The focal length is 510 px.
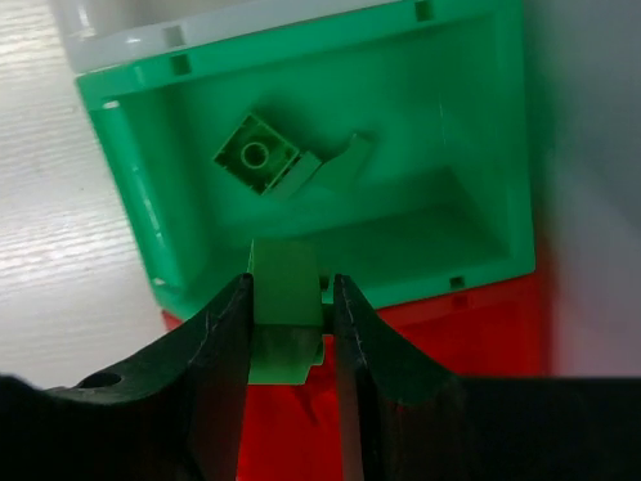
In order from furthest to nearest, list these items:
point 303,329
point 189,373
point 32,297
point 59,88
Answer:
point 32,297
point 59,88
point 303,329
point 189,373

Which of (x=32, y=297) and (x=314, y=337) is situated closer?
(x=314, y=337)

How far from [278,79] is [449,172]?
0.349 ft

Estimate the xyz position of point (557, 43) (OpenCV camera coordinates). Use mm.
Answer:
(85, -71, 178)

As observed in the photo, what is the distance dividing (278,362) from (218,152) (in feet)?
0.423

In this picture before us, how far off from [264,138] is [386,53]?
0.076 m

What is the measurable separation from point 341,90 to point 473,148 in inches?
2.90

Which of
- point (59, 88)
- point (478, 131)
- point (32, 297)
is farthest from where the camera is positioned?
point (32, 297)

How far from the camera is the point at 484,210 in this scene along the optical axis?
24.1 cm

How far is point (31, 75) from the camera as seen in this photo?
0.245 m

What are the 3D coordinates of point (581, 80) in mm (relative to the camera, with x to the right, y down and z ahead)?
(89, -55, 172)

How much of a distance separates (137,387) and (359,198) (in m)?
0.223

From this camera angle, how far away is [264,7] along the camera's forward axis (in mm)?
174

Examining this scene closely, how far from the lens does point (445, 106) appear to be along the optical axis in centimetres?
25.8

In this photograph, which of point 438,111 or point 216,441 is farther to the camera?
point 438,111

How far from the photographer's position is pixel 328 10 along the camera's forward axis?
0.579 feet

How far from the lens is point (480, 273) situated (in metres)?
0.223

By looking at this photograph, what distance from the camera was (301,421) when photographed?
305 mm

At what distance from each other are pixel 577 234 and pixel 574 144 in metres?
0.037

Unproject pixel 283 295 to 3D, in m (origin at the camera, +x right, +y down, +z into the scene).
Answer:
(-0.011, 0.016, 0.145)

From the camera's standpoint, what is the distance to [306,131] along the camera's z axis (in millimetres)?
266

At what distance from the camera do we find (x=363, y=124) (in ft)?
0.877

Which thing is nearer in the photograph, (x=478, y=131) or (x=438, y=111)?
(x=478, y=131)
